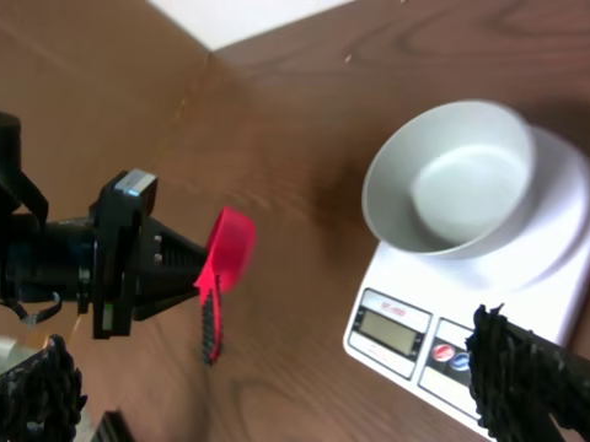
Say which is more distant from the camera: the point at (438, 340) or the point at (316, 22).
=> Probably the point at (316, 22).
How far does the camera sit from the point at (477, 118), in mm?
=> It's roughly 295mm from the lens.
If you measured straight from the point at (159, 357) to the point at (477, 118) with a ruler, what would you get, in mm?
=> Just about 529mm.
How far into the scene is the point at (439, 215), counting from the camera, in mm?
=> Close to 328mm.
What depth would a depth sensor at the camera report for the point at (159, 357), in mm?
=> I'd say 591mm.
